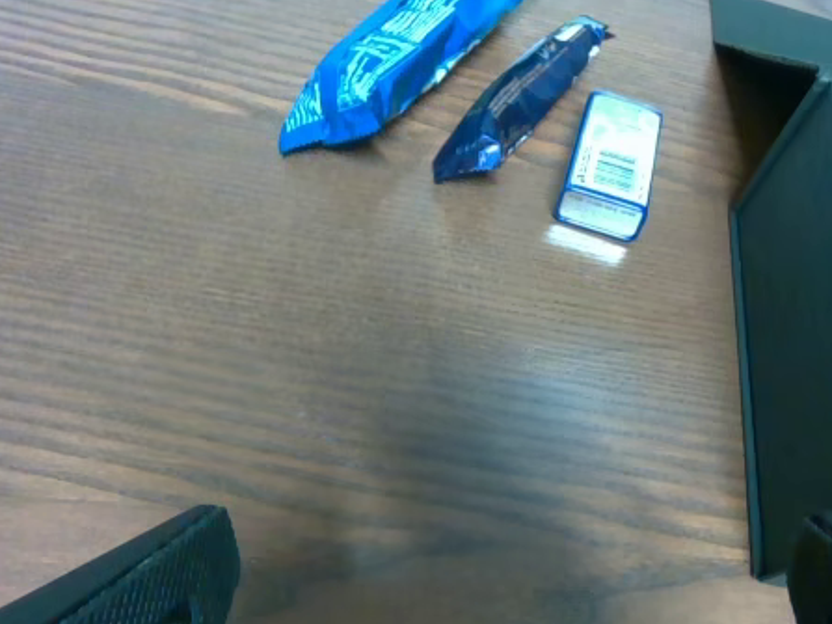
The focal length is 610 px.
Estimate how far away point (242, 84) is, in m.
0.292
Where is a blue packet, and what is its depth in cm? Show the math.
Pixel: (514, 103)
Opposite edges: (496, 80), (539, 122)
Apparent span = √((539 − 496)² + (122 − 80)²) = 60 px
Real span ≈ 2.9 cm
Distance from the camera = focal length × real span / apparent span = 610 × 2.9 / 60 = 29.5 cm
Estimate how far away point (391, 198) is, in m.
0.269
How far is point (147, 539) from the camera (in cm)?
7.9
